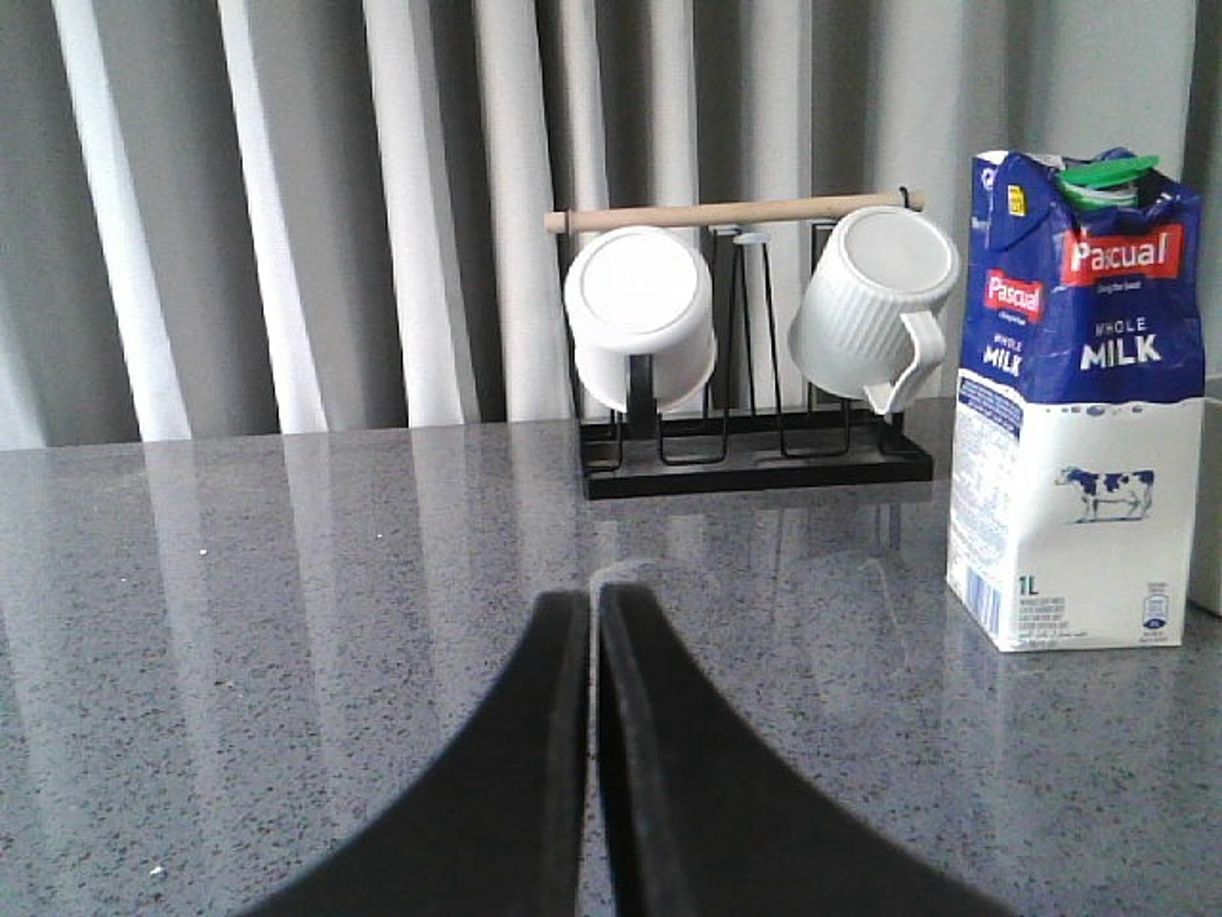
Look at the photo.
how big is the cup at <867, 339> lengthwise
11.7 cm
To grasp the cup at <867, 339>, what opening width is needed?
8.3 cm
What's the range from the camera to the cup at <867, 339>?
55.1 cm
